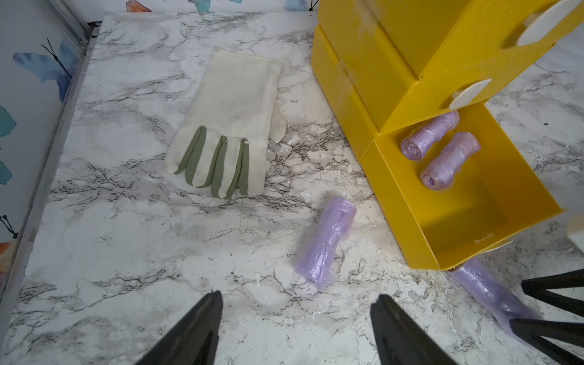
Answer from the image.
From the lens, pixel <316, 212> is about 12 inches away.
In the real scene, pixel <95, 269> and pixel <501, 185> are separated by 22 inches, point to point.
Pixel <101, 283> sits 10 inches from the camera.
